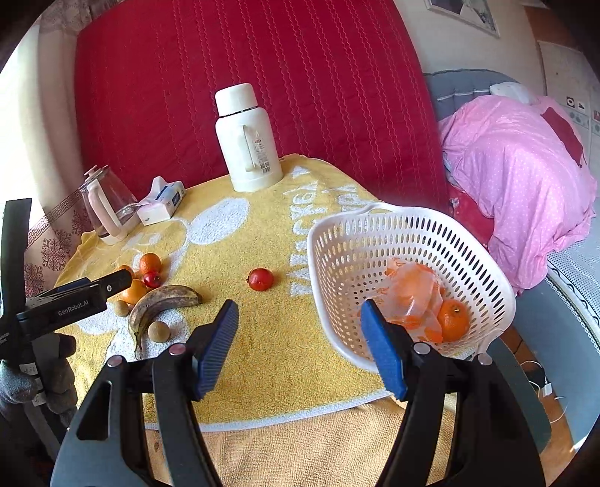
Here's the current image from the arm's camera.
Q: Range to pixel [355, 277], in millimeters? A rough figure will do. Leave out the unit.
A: 243
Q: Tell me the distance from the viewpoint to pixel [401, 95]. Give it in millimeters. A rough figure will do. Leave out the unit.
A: 808
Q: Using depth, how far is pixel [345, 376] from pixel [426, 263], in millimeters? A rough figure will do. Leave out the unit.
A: 154
